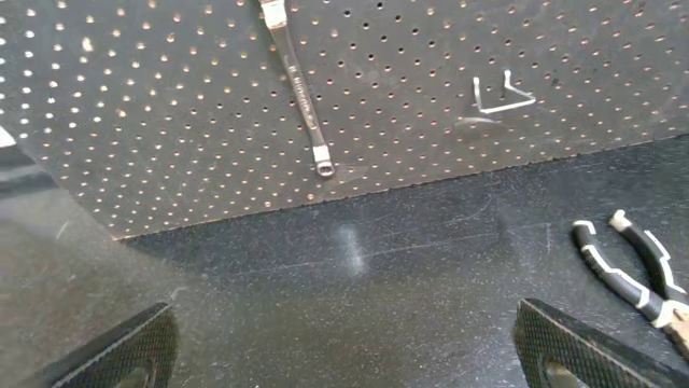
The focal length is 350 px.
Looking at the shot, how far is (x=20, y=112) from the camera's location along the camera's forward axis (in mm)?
314

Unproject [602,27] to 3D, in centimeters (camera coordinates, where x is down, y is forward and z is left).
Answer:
(-14.0, 28.9, -22.1)

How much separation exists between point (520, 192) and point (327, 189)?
8.15 inches

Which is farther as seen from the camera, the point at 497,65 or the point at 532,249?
the point at 532,249

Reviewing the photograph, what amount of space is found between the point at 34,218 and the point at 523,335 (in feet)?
2.052

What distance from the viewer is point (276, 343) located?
12.77 inches

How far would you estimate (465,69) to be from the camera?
308mm

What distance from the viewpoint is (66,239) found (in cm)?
45.7

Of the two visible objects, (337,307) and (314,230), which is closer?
(337,307)

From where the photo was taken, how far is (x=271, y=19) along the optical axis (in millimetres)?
254

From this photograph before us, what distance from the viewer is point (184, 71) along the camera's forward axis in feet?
0.976

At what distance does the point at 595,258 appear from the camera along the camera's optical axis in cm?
30.3

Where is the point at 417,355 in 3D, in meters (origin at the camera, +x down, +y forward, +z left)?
(0.136, 0.295, -0.068)

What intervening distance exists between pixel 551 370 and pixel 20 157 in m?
0.746

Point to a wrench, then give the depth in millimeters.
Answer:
[301, 92], 310 millimeters

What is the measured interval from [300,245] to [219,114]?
0.158 metres

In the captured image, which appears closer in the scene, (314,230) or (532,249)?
(532,249)

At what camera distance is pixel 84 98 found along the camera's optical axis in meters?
0.309
